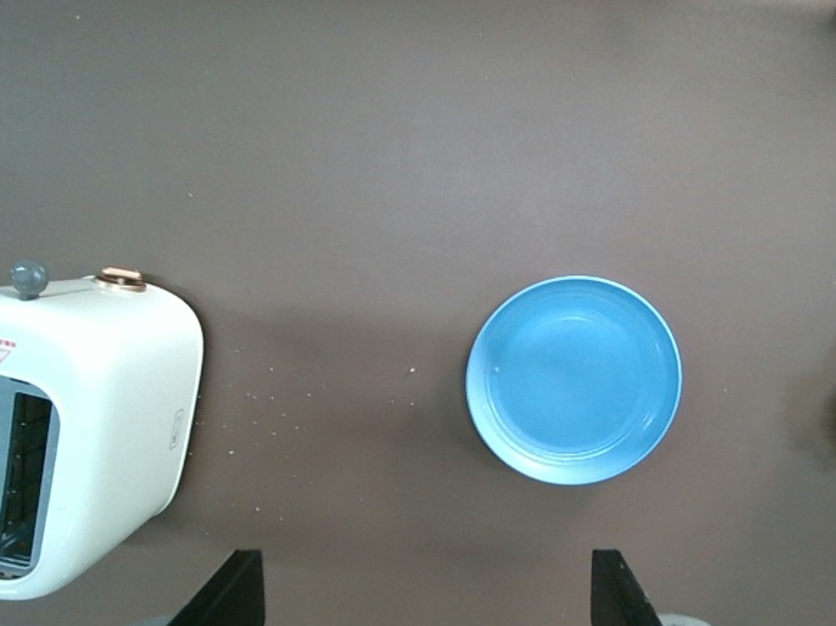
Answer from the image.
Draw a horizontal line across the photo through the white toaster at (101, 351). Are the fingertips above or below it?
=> below
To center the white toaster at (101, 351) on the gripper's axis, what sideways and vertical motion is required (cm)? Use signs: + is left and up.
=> 24.2, 4.3
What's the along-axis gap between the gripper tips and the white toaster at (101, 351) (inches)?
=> 8.8
